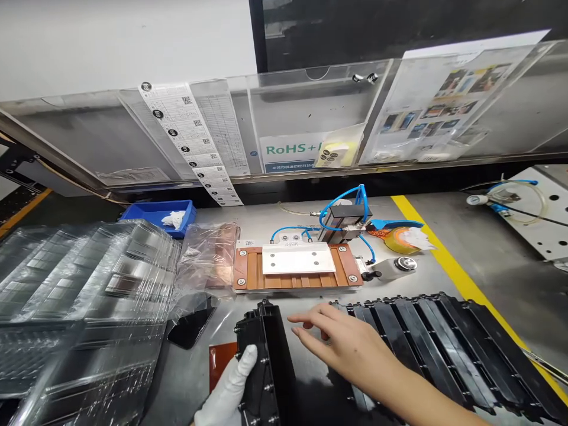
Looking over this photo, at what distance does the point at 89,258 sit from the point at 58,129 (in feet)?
1.32

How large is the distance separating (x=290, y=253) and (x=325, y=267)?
8.9cm

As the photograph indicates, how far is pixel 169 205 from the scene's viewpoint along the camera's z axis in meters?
0.67

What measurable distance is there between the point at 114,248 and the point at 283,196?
1551 mm

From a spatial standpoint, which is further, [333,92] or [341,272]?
[341,272]

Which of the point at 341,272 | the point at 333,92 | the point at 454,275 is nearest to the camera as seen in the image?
the point at 333,92

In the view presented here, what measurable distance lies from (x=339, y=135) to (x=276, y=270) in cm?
44.9

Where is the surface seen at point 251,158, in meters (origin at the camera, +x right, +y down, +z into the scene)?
(-0.092, -0.202, 0.511)

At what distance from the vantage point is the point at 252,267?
469mm

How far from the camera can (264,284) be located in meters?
0.45

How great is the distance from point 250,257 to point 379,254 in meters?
0.40

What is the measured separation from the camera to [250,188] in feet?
5.70

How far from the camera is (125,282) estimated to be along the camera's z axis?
370 millimetres

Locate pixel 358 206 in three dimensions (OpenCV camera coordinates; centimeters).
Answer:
(16.5, -1.8, 44.2)

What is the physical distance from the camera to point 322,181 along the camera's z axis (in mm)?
1840

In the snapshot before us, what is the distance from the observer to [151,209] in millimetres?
699

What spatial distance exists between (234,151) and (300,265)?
0.42 m

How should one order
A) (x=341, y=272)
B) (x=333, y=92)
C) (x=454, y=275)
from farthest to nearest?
(x=454, y=275) → (x=341, y=272) → (x=333, y=92)

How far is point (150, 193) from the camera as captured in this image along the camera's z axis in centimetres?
107.4

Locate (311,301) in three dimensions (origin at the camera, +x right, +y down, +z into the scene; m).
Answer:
(0.074, 0.325, 0.525)

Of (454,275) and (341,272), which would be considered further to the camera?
(454,275)

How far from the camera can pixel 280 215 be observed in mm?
718
